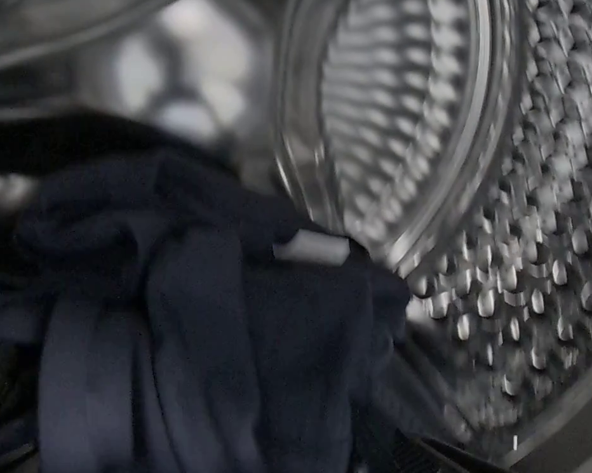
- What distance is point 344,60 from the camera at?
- 18.6 centimeters
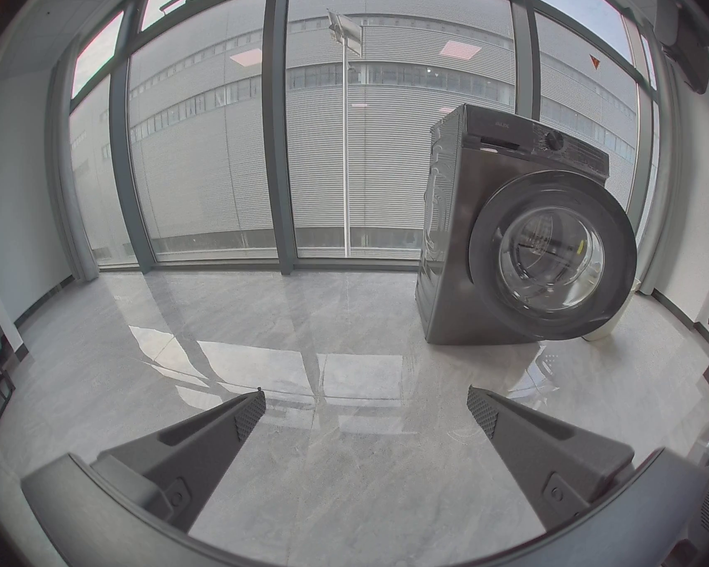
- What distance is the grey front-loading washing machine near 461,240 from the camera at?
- 59.3 centimeters
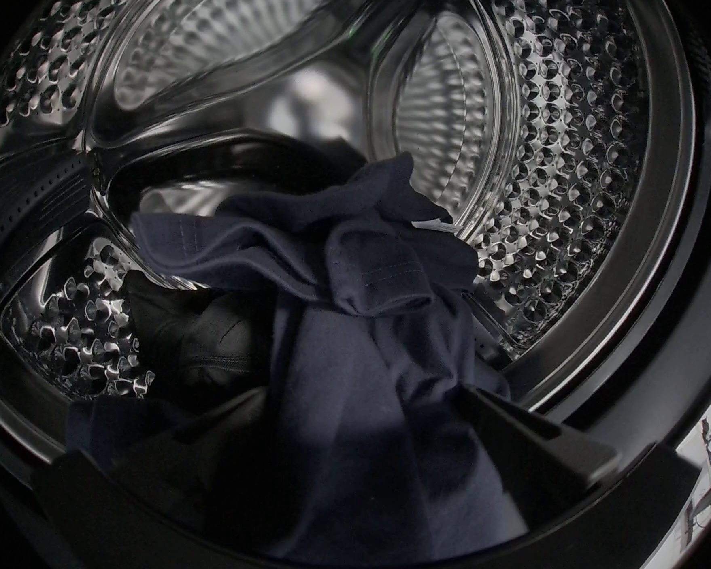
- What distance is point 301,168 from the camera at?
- 16.7 centimeters
